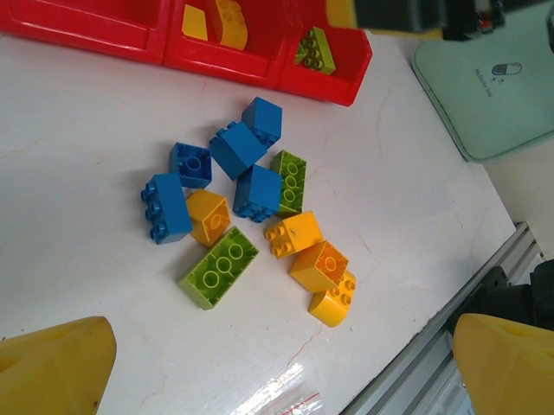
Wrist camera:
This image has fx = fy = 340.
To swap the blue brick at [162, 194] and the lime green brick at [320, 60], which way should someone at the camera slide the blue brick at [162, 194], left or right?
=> right
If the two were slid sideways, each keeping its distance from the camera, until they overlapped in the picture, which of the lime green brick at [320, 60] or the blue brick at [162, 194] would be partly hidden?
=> the lime green brick
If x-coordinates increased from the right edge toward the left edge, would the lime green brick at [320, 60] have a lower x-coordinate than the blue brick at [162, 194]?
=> yes
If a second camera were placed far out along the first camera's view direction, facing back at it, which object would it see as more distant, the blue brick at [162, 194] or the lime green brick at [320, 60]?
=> the blue brick
